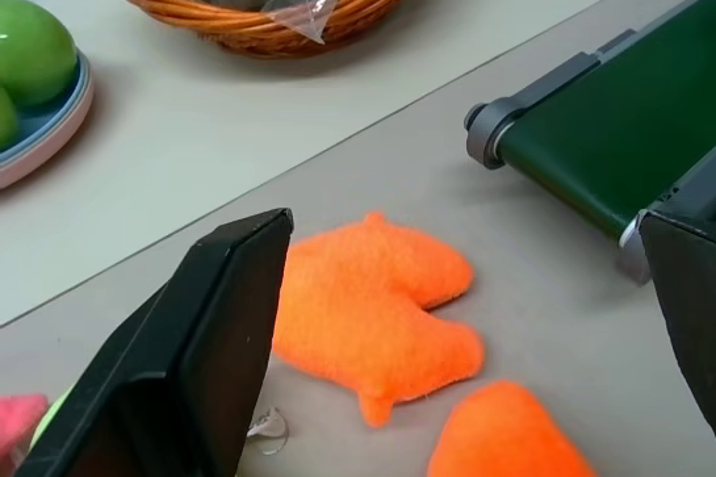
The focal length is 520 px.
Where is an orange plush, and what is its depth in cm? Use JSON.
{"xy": [355, 327], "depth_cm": 22.5}
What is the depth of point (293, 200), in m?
0.33
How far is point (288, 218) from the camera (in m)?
0.10
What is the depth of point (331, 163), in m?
0.35
